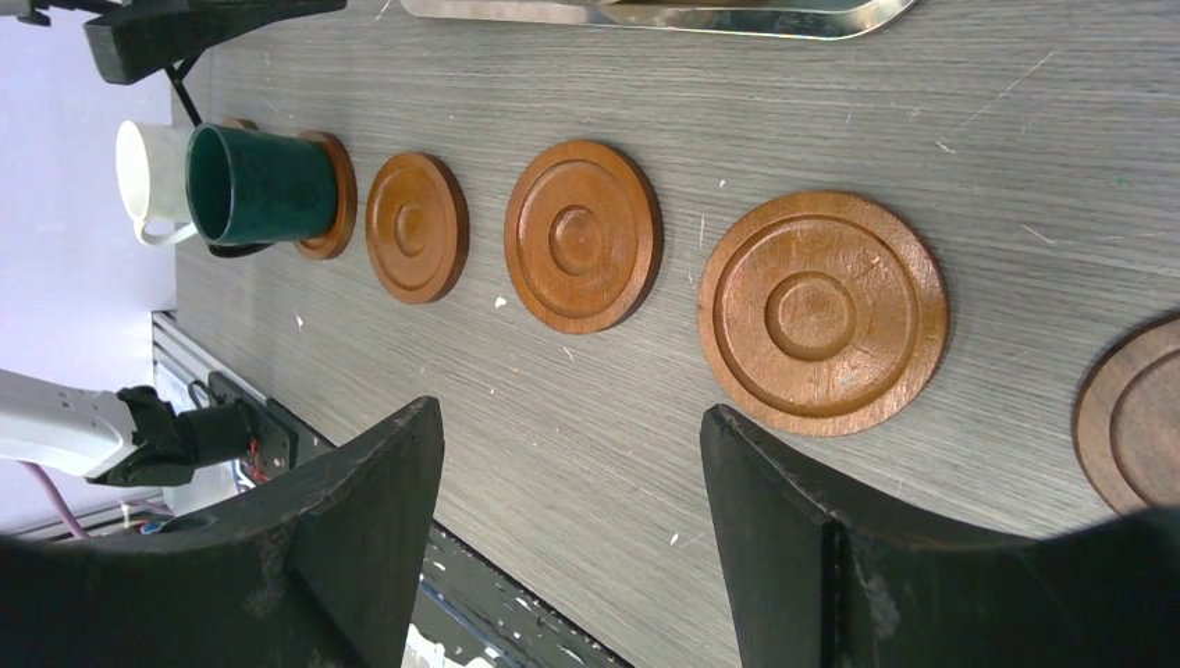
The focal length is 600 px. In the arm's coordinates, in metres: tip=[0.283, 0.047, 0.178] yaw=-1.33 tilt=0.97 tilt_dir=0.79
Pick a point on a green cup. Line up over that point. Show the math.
Green cup: at (259, 177)
Going straight down, the gripper lands at: (788, 353)
Gap right in the image ≈ -0.381 m
Gap up in the image ≈ 0.114 m
Image right, in the arm's axes = (cos(yaw), sin(yaw)) = (cos(-1.33), sin(-1.33)) = (0.238, -0.971)
Image up, in the arm's axes = (-sin(yaw), cos(yaw)) = (0.971, 0.238)
Move = gap right * image right + gap up * image up = -0.381 * (0.238, -0.971) + 0.114 * (0.971, 0.238) = (0.020, 0.397) m
Target = tip + move = (0.283, 0.047) + (0.020, 0.397) = (0.303, 0.444) m
Distance to move = sqrt(0.020^2 + 0.397^2) = 0.398 m
Lined up before the move (within 0.02 m)? 0.398 >= 0.02, so no
